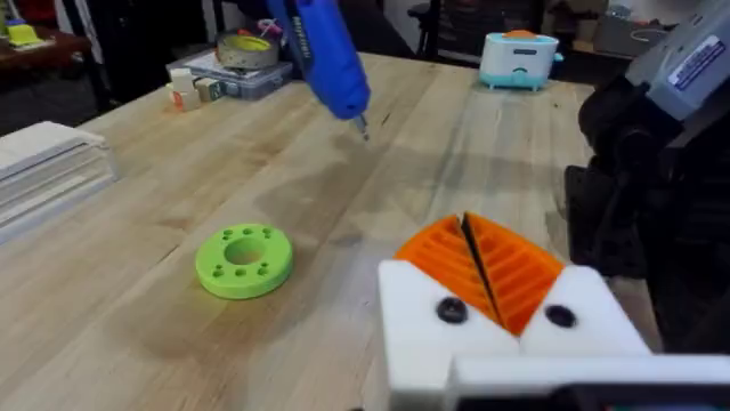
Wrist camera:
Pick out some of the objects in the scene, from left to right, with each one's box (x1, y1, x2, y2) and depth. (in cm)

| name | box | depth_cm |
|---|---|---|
| yellow object | [7, 24, 43, 47] | 125.8 |
| clear plastic container | [167, 50, 293, 100] | 70.5 |
| green round disc | [195, 224, 293, 299] | 40.2 |
| tape roll | [217, 33, 278, 70] | 72.0 |
| yellow object | [225, 35, 270, 51] | 79.3 |
| blue electric screwdriver | [267, 0, 371, 140] | 30.7 |
| white toy toaster | [479, 31, 563, 90] | 78.1 |

